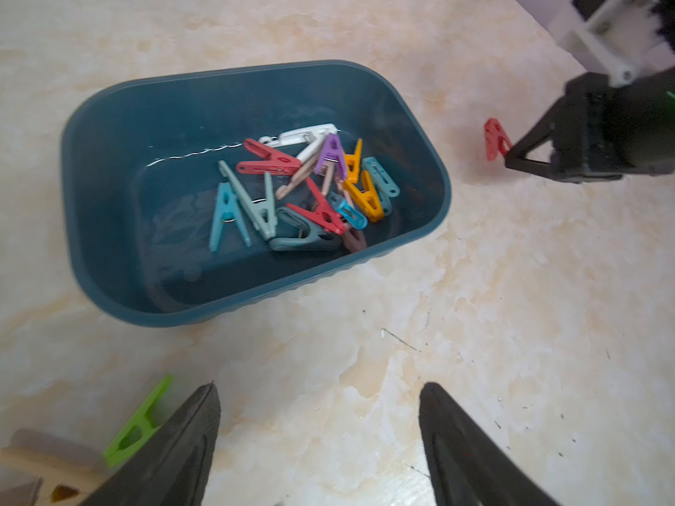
How much farther than the box near <82, 183> is the dozen tangled pegs near <317, 196> from the camera?
a: 2.9 inches b: 6.1 inches
a: 2.9 inches
Can you tell how far the beige peg near <47, 466> is from the camera?
a: 5.5 inches b: 9.9 inches
a: 5.5 inches
What's the camera depth reading for point <539, 411>?
a: 5.1 inches b: 9.5 inches
b: 9.5 inches
I need to know which of the green peg near <139, 422> and point <275, 335> is farther from the camera.
a: the green peg near <139, 422> b: point <275, 335>
b: point <275, 335>
Depth to point <38, 344>, please.
a: 4.5 inches b: 6.4 inches
b: 6.4 inches
Depth reading at point <155, 279>?
a: 7.6 inches b: 3.6 inches c: 1.7 inches d: 16.1 inches
a: 7.6 inches
